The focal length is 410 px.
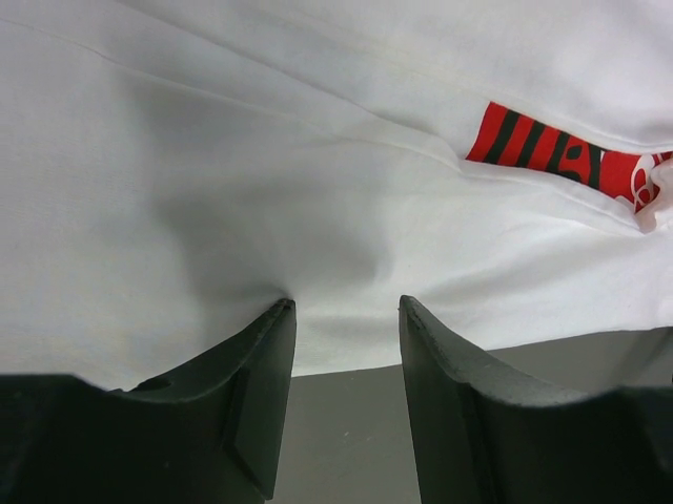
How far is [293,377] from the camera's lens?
0.174 meters

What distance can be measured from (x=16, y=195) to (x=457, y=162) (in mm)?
129

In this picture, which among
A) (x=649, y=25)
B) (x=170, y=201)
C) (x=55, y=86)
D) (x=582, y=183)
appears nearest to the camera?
(x=55, y=86)

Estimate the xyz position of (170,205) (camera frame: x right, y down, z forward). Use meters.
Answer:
(-0.046, -0.013, 0.110)

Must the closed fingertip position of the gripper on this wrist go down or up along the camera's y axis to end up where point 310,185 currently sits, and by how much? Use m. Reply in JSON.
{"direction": "up", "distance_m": 0.040}

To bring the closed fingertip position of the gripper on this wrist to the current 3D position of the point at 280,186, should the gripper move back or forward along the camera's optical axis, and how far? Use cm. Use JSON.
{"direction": "back", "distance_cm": 2.7}

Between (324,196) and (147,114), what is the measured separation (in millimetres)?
55

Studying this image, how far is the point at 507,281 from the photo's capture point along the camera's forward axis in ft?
0.666

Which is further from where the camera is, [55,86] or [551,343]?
[551,343]

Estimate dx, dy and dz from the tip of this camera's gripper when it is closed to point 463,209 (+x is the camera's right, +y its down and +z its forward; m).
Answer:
(0.047, -0.036, 0.014)

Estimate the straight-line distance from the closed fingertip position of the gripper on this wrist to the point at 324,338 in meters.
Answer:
0.024

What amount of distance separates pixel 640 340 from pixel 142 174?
424 millimetres

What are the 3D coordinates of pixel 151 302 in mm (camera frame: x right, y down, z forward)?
(-57, 15, 123)

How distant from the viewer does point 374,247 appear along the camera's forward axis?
0.498ft

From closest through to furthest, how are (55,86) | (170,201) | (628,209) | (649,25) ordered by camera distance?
(55,86) < (170,201) < (649,25) < (628,209)

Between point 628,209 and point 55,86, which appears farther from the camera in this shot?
point 628,209

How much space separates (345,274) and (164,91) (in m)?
0.085

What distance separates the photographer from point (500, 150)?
0.157 meters

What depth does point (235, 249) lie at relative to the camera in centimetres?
12.7

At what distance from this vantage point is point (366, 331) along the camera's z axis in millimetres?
175

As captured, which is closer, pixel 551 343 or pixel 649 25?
pixel 649 25

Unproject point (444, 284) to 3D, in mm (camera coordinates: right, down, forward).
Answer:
(46, 14, 183)

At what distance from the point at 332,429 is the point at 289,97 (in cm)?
16.6

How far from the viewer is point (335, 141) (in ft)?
0.399

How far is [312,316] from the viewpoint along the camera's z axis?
0.515ft

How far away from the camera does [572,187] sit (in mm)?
180
